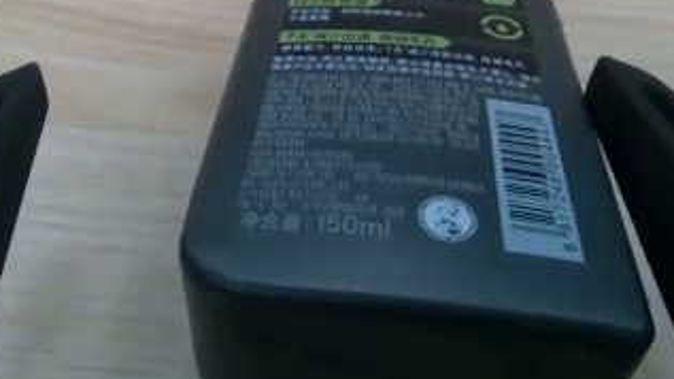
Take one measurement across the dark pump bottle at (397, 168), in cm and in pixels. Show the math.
Actual size ≈ 6.1 cm
Opposite edges: (202, 165), (604, 173)
Size in pixels = √((604 - 202)² + (173 - 165)²) = 402 px
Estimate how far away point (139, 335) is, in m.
0.134
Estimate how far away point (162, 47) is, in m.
0.206
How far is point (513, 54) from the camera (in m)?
0.125
